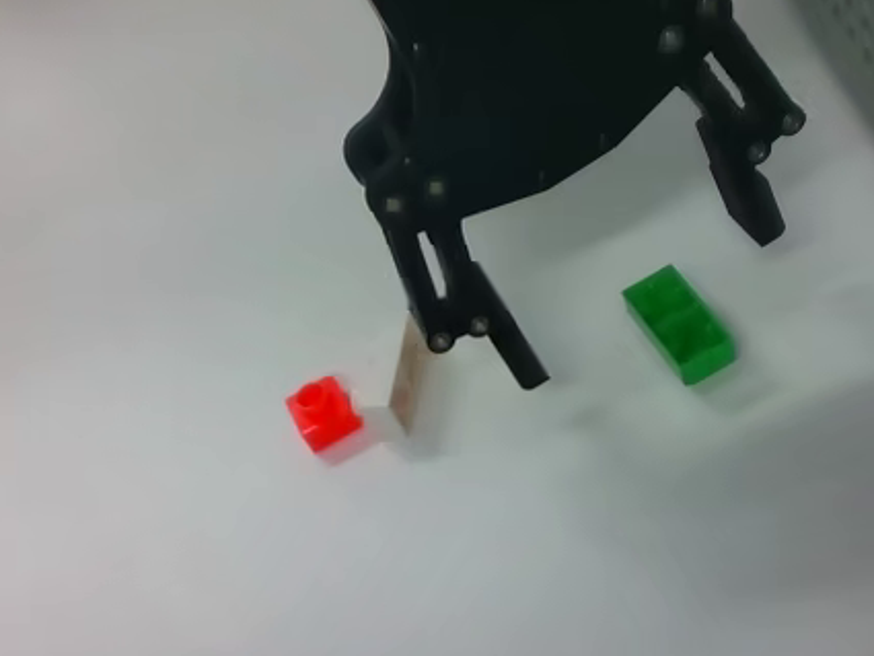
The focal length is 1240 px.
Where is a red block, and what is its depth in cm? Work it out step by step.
Location: (325, 416)
Edge pixels: (306, 384), (339, 439)
Span in the image = √((339 - 306)² + (439 - 384)²) = 64 px
Actual span ≈ 1.8 cm
Depth = focal length × actual span / span in the image = 1240 × 1.8 / 64 = 34.9 cm
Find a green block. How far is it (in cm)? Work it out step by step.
Location: (692, 338)
Edge pixels: (646, 280), (717, 371)
Span in the image = √((717 - 646)² + (371 - 280)²) = 115 px
Actual span ≈ 3.1 cm
Depth = focal length × actual span / span in the image = 1240 × 3.1 / 115 = 33.4 cm
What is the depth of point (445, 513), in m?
0.32
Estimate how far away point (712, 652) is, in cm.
27.8
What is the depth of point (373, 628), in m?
0.31
